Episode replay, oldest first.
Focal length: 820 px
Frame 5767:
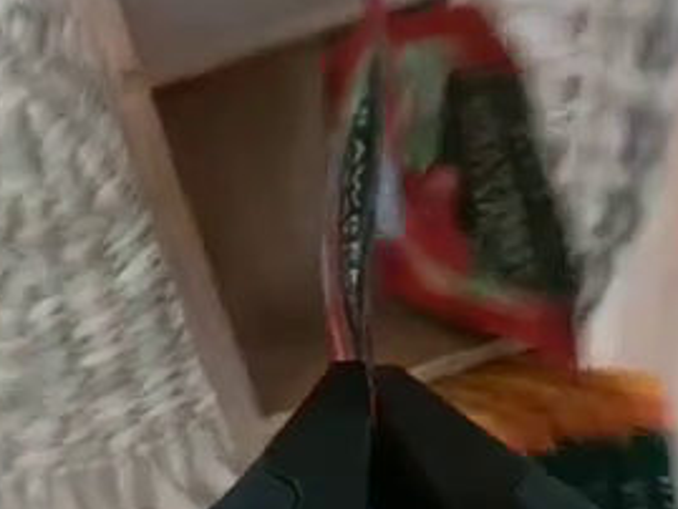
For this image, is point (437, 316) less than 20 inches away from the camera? yes
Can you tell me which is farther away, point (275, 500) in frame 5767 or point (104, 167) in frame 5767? point (104, 167) in frame 5767
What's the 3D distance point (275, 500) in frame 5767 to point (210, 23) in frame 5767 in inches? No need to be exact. 6 inches
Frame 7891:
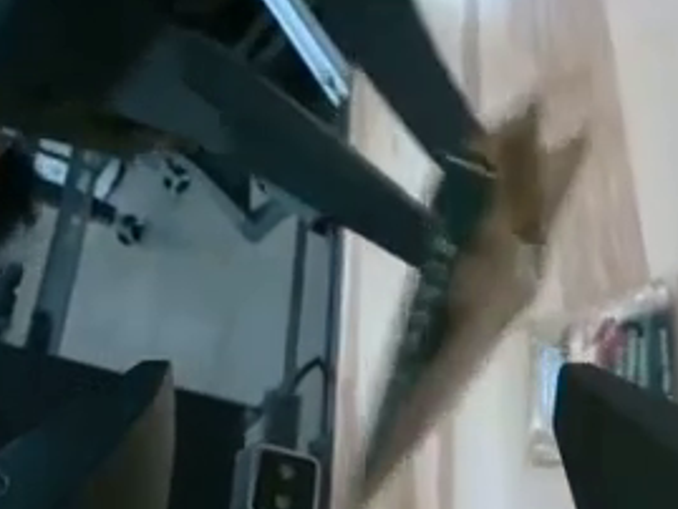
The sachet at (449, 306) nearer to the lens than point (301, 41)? yes
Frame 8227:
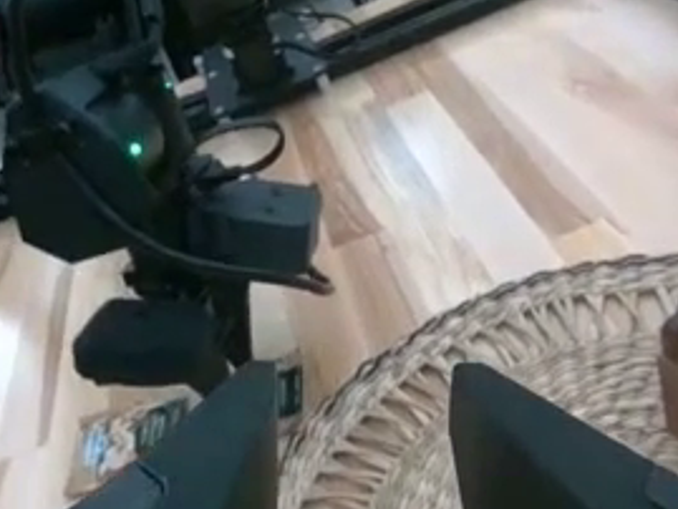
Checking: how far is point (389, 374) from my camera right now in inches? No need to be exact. 19 inches
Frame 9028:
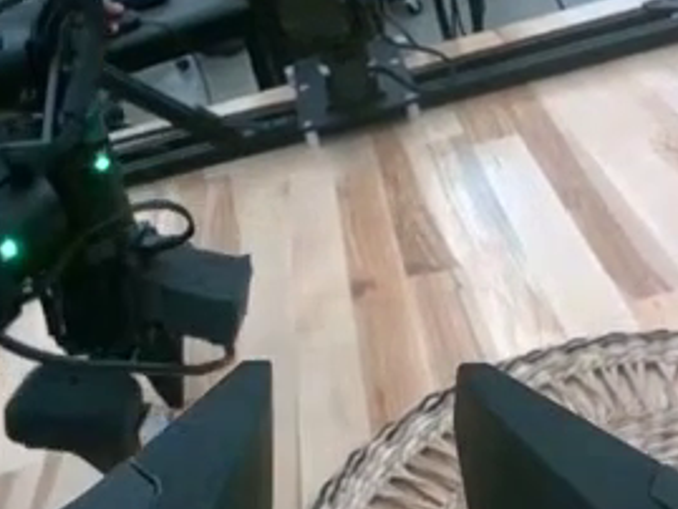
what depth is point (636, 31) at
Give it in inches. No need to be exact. 34 inches
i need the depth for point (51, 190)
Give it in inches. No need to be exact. 15 inches
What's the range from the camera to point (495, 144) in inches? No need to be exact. 30 inches
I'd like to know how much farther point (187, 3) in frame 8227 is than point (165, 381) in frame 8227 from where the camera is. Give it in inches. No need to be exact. 14 inches
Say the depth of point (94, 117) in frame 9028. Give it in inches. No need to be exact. 16 inches
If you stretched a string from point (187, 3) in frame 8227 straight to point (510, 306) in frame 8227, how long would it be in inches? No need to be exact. 18 inches
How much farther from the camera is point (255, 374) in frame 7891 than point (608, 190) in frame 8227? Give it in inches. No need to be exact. 79 inches
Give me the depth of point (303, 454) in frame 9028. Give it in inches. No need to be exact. 19 inches
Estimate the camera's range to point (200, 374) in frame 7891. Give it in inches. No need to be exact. 115 inches
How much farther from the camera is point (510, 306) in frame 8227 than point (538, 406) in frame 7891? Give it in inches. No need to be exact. 4 inches
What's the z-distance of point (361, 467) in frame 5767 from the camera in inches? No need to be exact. 3 inches
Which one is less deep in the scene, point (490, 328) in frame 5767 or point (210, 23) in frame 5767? point (490, 328) in frame 5767
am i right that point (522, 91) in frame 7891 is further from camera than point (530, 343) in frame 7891 yes
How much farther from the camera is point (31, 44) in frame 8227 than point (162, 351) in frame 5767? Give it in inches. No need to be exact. 6 inches
